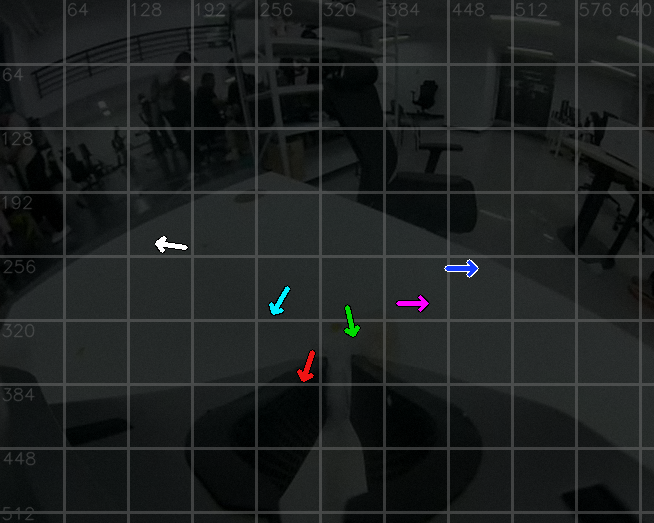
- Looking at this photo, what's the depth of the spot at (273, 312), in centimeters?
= 17.8
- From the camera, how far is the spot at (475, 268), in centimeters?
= 18.7
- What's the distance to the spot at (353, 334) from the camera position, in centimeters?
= 11.7
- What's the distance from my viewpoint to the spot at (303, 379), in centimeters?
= 8.6
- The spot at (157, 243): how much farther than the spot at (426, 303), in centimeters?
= 11.8
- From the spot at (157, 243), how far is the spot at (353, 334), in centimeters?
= 31.8
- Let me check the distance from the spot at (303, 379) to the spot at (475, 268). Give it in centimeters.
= 18.5
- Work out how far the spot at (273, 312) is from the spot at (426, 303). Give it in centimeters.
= 12.2
